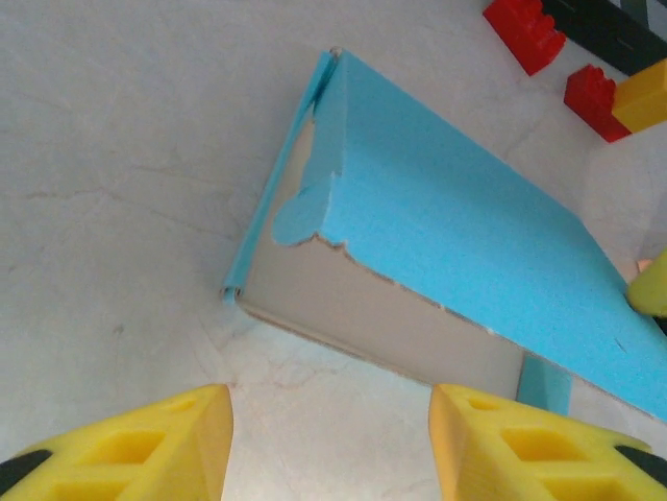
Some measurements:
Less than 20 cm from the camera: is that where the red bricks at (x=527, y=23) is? no
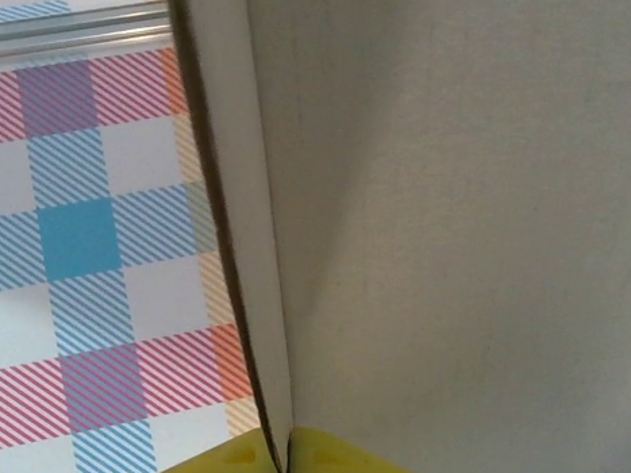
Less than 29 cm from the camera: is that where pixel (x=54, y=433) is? no
